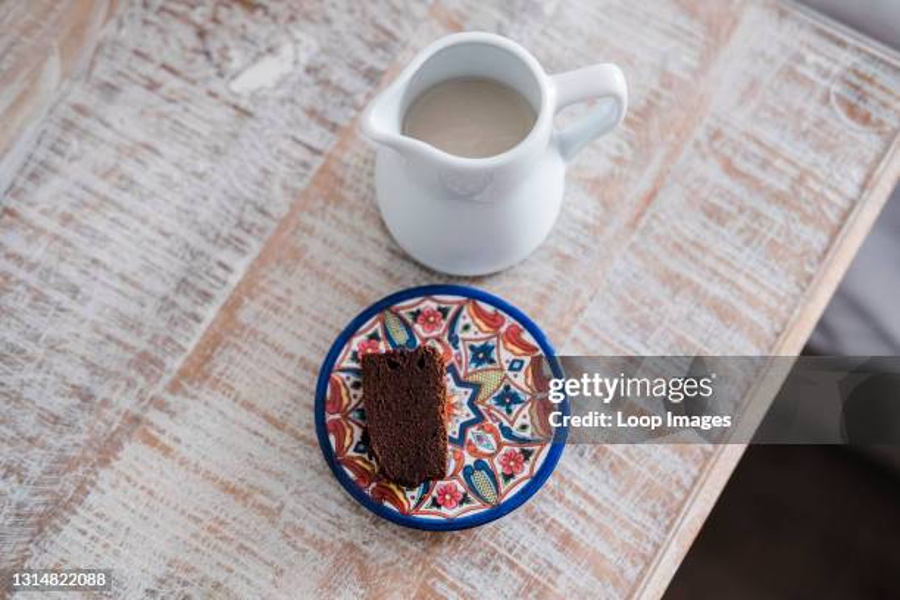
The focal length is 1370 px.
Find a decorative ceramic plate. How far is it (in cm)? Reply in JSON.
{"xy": [474, 406], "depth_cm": 70.7}
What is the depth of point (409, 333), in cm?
71.7
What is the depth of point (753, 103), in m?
0.75
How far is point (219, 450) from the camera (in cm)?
71.4
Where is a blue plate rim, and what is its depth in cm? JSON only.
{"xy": [434, 522], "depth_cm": 68.9}
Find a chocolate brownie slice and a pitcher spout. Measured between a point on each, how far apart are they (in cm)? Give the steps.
Chocolate brownie slice: at (406, 413), depth ≈ 69.2 cm
Pitcher spout: at (386, 118), depth ≈ 64.7 cm
Gap in the image plane ≈ 14.3 cm
Depth gap = 69.2 − 64.7 = 4.5 cm
Total distance = √(gap in the image plane² + depth gap²) = √(14.3² + 4.5²) = 15.0 cm
